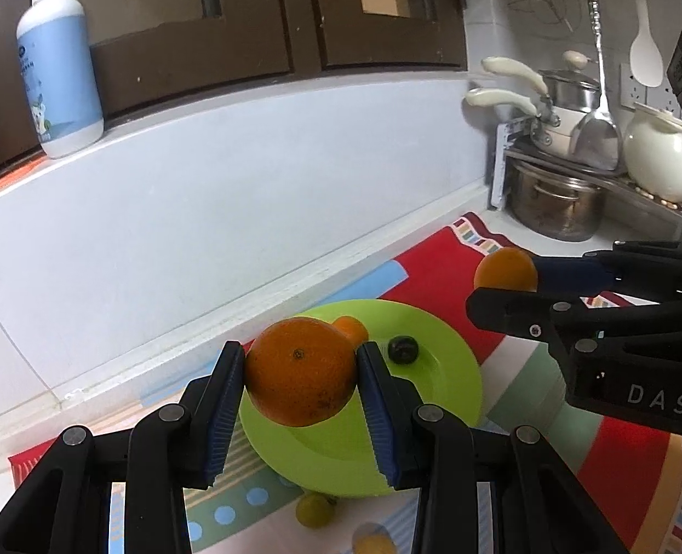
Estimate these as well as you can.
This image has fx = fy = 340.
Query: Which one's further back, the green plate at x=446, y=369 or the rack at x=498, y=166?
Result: The rack
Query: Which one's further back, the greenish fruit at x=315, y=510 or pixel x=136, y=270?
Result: Pixel x=136, y=270
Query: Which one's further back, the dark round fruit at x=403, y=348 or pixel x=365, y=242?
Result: Pixel x=365, y=242
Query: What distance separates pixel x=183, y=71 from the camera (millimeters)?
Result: About 253 millimeters
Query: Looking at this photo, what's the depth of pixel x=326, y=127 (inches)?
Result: About 12.3 inches
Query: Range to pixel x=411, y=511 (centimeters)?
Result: About 20.4 centimeters
